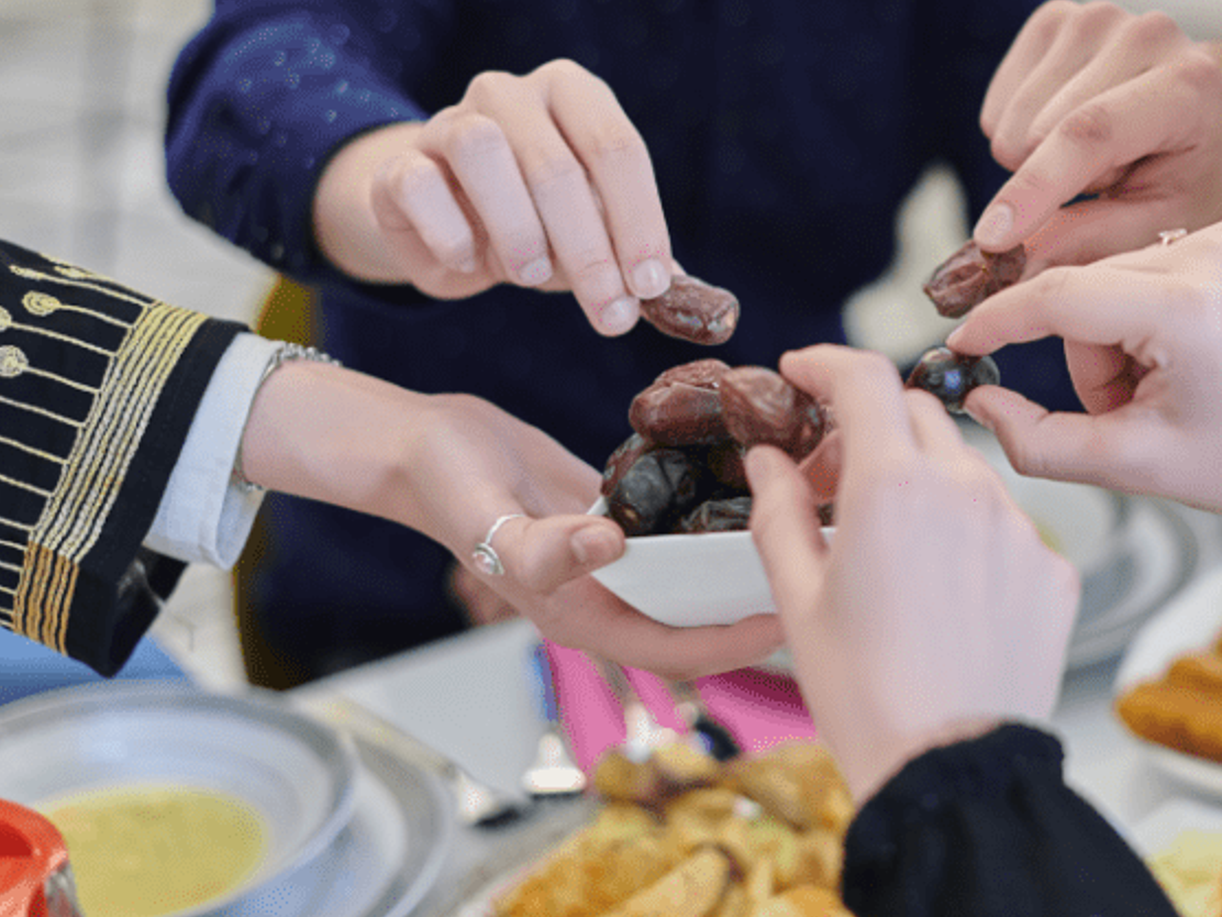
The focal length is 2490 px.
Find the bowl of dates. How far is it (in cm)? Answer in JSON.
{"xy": [700, 489], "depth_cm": 81.8}
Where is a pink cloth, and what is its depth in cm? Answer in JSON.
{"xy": [721, 693], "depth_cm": 109.7}
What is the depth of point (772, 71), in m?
1.32
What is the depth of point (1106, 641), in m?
1.25
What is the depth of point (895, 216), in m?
1.43
